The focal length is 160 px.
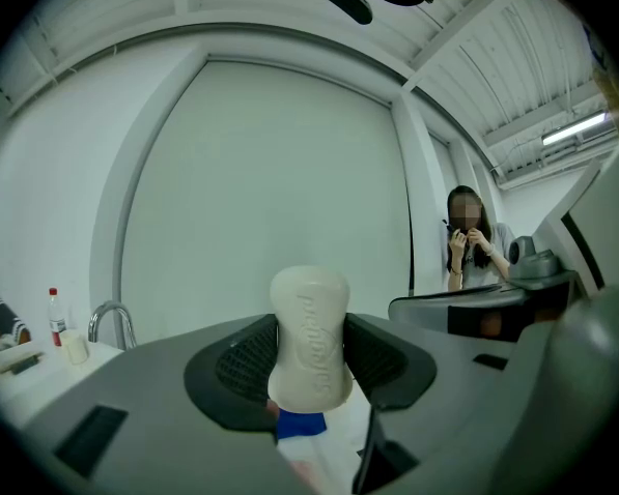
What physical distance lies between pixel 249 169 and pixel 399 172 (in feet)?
3.60

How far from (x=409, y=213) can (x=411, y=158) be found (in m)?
0.46

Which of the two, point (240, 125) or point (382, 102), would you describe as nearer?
point (240, 125)

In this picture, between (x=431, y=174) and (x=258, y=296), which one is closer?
(x=258, y=296)

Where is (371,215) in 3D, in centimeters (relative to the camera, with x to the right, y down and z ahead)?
(38.6, -19.5, 91.9)

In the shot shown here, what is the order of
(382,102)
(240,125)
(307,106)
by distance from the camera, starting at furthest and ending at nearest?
(382,102), (307,106), (240,125)

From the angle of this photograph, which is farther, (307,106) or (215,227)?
(307,106)

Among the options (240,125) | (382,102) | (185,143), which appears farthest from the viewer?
(382,102)

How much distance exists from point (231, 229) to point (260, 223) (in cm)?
13.5

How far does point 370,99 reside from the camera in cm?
109.5

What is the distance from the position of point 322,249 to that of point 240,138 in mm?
753

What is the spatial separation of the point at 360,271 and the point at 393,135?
1.26 metres

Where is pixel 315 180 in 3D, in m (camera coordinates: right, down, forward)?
(0.034, -0.368, 0.816)

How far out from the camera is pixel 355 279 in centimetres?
84.3

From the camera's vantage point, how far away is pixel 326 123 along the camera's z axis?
2.907ft

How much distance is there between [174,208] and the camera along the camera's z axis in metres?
0.58

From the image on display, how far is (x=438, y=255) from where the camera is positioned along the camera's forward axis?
33.33 inches

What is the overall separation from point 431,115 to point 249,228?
2323 mm

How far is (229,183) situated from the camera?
0.67m

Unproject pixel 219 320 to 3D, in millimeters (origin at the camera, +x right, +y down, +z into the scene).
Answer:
(-396, 325, 605)

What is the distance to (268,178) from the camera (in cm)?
73.3

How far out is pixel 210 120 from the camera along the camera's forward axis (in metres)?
0.65

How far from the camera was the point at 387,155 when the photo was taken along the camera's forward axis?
103.8 cm
